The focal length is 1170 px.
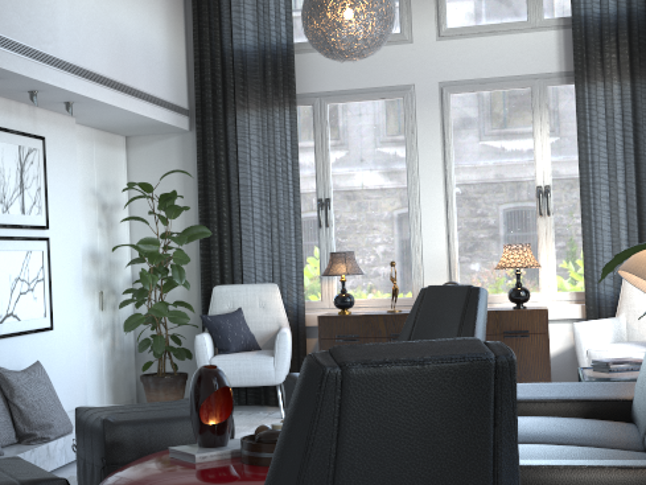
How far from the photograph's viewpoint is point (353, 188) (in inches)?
310

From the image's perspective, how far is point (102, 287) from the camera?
24.9ft

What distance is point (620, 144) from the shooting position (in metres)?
7.47

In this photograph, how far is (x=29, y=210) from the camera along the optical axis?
623cm

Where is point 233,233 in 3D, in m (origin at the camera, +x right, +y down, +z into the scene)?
(-0.61, -0.06, 7.91)

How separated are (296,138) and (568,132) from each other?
174 centimetres

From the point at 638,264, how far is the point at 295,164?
128 inches

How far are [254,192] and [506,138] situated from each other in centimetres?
168

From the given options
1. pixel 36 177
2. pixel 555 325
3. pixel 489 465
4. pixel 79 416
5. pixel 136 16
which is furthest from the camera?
pixel 555 325

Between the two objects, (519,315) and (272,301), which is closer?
(519,315)

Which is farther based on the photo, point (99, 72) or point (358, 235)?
point (358, 235)

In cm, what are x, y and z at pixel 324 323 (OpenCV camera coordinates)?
(0, 51, 738)

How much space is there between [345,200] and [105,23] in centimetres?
218

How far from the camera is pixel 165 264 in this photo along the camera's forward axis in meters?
7.46

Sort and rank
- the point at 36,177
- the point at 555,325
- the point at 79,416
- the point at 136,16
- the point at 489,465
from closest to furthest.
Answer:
the point at 489,465
the point at 79,416
the point at 36,177
the point at 136,16
the point at 555,325

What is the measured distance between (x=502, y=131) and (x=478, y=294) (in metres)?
2.52

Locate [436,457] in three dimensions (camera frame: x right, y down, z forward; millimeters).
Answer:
(194, 370, 2038)

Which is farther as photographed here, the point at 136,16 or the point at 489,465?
the point at 136,16

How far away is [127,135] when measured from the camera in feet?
26.5

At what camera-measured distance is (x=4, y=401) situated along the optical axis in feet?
17.9

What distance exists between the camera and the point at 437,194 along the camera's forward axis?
776 centimetres

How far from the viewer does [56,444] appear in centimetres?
554

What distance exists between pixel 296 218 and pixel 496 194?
1.30 m
